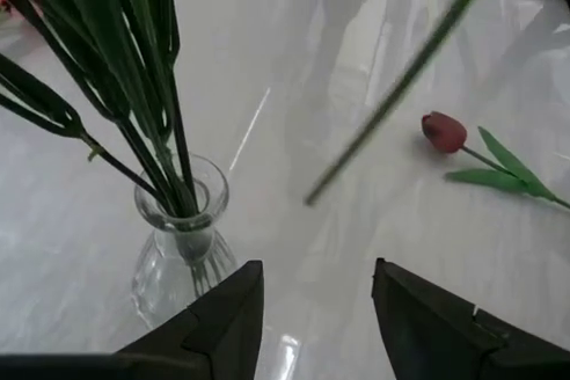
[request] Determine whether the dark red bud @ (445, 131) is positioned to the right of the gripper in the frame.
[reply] Yep
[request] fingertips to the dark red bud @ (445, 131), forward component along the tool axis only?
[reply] 284 millimeters
